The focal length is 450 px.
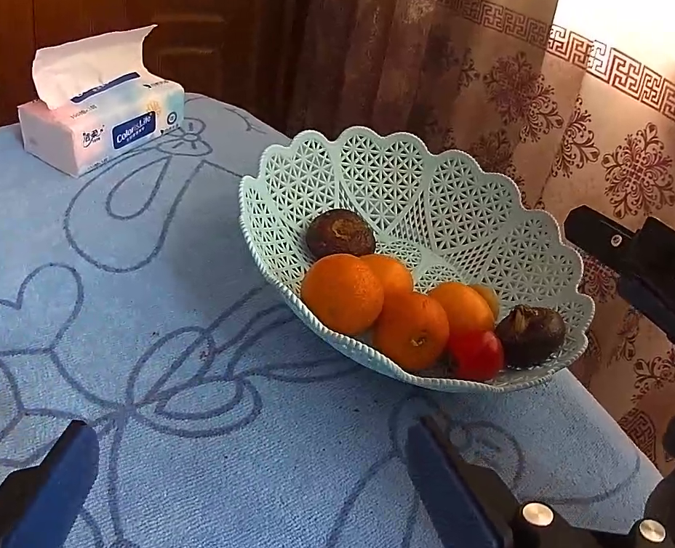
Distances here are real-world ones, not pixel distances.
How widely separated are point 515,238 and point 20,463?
12.80 inches

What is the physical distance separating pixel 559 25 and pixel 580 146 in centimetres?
20.1

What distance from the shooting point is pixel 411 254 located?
1.020 feet

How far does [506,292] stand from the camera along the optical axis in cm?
29.1

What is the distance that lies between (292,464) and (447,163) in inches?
9.64

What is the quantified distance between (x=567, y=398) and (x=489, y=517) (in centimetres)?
20.6

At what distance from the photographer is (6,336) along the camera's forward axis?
0.18 m

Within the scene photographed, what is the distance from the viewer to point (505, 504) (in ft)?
0.26

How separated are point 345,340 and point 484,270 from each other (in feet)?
0.56

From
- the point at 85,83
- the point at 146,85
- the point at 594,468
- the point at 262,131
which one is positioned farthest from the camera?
the point at 262,131

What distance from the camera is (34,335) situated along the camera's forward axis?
0.19 meters

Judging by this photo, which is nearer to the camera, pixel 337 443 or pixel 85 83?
pixel 337 443

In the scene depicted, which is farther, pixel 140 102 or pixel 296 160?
pixel 140 102

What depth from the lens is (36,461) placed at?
0.470 feet

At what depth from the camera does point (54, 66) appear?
0.28m

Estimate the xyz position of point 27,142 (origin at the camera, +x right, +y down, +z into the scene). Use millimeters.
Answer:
(-266, -123, 314)

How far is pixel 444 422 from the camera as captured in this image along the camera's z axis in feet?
0.71

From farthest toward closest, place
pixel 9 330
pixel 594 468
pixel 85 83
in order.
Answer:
pixel 85 83, pixel 594 468, pixel 9 330

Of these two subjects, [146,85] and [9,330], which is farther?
[146,85]

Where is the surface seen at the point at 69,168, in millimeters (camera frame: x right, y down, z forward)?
(-207, -88, 300)

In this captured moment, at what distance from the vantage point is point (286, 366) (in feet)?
0.72

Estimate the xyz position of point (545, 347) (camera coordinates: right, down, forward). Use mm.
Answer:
(112, 36, 217)

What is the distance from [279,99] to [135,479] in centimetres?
116.3
